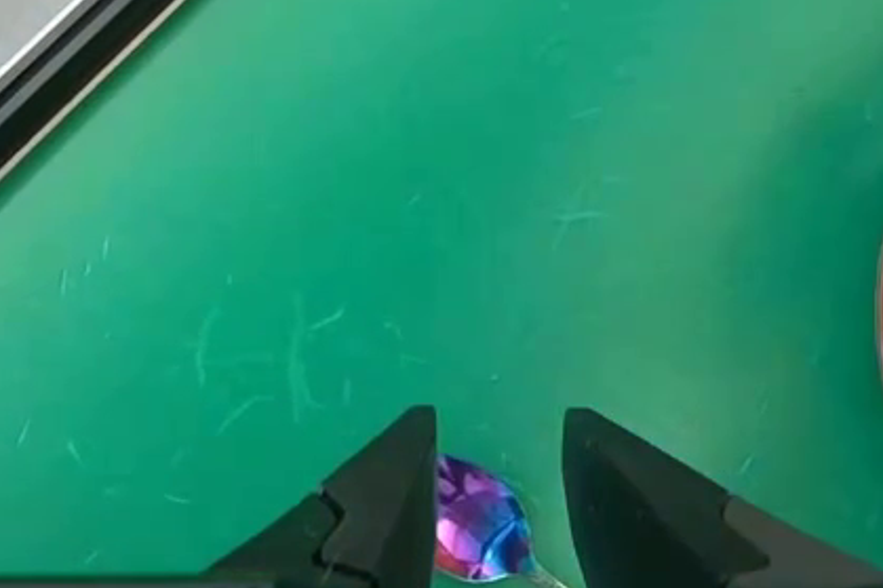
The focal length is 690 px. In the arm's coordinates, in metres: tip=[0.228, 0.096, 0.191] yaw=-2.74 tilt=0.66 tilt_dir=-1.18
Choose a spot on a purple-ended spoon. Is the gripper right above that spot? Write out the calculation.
Purple-ended spoon: at (483, 551)
Where the gripper would land: (464, 492)
Error right in the picture ≈ 0.007 m
Error up in the picture ≈ -0.022 m
Picture right, in the arm's axes = (cos(yaw), sin(yaw)) = (cos(-2.74), sin(-2.74)) = (-0.920, -0.391)
Picture up, in the arm's axes = (-sin(yaw), cos(yaw)) = (0.391, -0.920)
Move = error right × picture right + error up × picture up = 0.007 × (-0.920, -0.391) + (-0.022) × (0.391, -0.920) = (-0.015, 0.018) m
Goal = tip + move = (0.228, 0.096) + (-0.015, 0.018) = (0.213, 0.114) m
Length of the move = √((-0.015)² + 0.018²) = 0.023 m
Lined up (within 0.02 m)? 0.023 ≥ 0.02, so no
